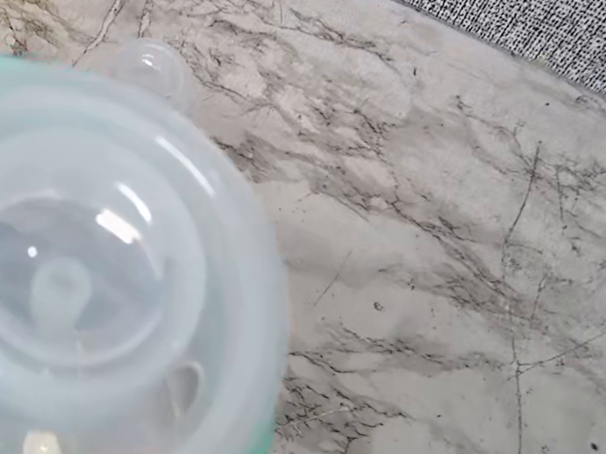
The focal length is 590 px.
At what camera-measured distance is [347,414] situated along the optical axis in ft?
1.33

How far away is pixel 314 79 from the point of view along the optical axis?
553 millimetres

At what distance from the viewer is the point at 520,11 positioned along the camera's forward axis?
0.59m

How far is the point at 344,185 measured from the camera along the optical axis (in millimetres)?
503

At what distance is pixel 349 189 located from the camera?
50.2 centimetres

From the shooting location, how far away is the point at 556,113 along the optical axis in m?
0.60

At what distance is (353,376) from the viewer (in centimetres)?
42.2

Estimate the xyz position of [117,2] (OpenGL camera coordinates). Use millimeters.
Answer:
(-173, 191, -543)

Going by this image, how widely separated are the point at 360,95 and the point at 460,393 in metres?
0.25

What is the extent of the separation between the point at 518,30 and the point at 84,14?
379mm

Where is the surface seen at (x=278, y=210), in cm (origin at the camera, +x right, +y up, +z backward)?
(-2.4, 1.0, -47.4)

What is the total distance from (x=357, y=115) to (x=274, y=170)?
0.09 m

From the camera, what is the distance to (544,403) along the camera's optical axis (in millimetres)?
451

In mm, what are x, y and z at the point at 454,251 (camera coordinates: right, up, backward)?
(107, -21, -498)

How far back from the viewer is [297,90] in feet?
1.78
